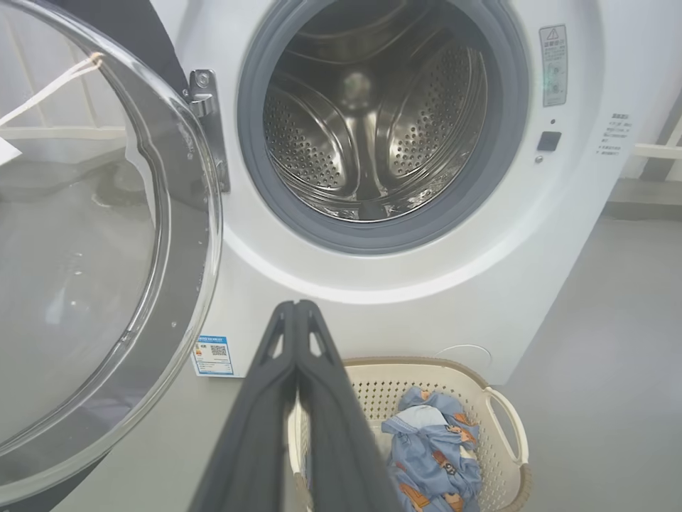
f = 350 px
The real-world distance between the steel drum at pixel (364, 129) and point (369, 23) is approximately 18.4 centimetres.
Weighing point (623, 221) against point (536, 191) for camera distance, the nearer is point (536, 191).
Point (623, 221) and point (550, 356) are 77.7 centimetres apart.
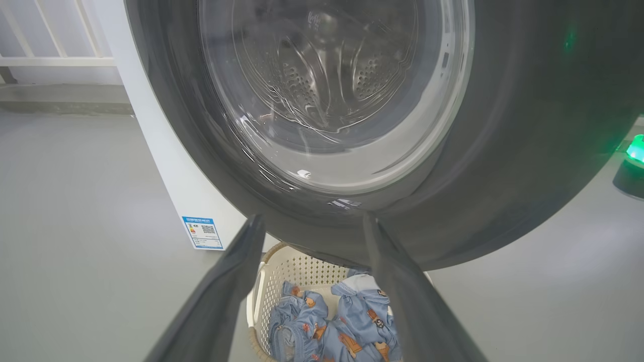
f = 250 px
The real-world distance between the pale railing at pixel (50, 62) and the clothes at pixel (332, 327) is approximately 153.6 centimetres.
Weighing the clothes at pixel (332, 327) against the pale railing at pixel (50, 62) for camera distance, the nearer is the clothes.
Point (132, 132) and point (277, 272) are 99.2 centimetres apart.
